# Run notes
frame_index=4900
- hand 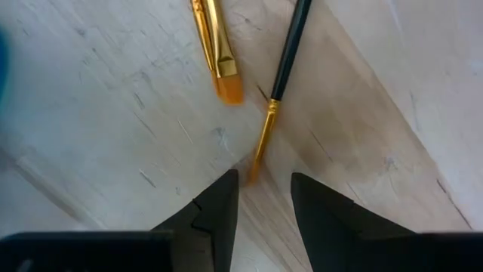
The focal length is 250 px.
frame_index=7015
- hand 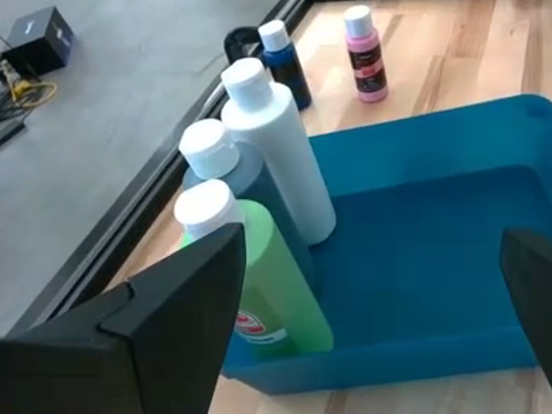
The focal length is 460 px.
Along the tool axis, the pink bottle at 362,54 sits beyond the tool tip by 38 centimeters.
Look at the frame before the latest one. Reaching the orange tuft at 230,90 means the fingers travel 2 centimeters to the left, 4 centimeters up and 0 centimeters back.
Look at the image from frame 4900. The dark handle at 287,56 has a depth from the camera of 9 centimeters.
